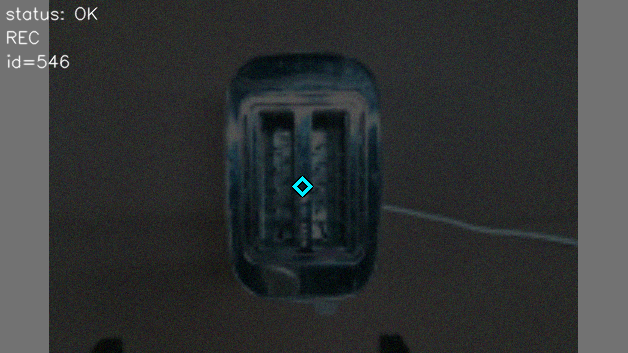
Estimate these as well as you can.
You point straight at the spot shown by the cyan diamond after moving 1.4 inches to the right and 1.2 inches up.
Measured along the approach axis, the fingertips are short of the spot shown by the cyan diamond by 10.5 inches.
